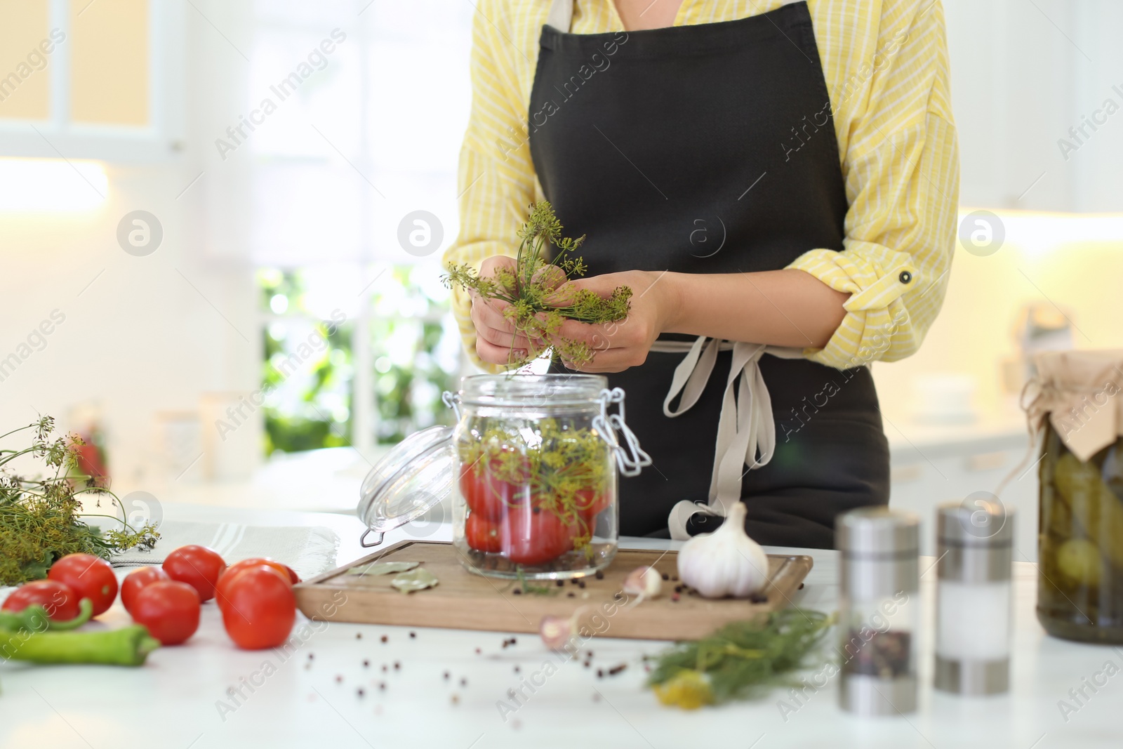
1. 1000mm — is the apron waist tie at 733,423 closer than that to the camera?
no
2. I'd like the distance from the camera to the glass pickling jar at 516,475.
~49.2in
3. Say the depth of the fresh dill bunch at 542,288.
~51.6in
